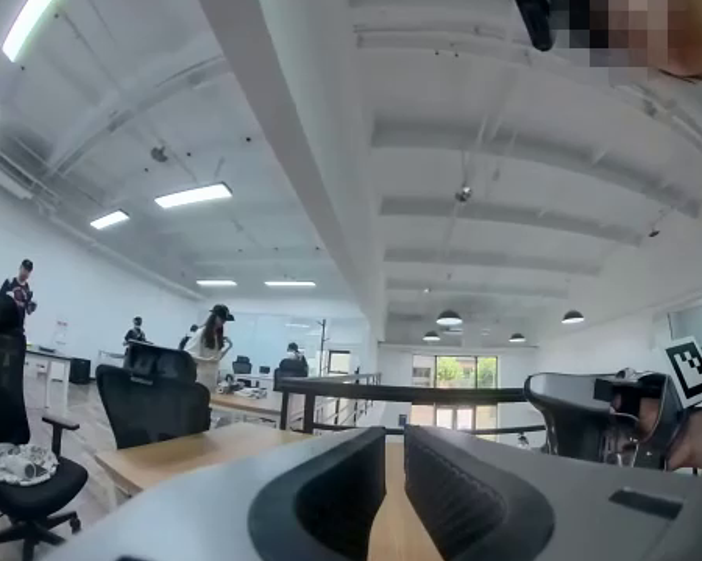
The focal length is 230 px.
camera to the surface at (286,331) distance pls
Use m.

6.46

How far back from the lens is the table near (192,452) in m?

0.67

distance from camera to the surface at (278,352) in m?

6.22

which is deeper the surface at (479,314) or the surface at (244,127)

surface at (479,314)

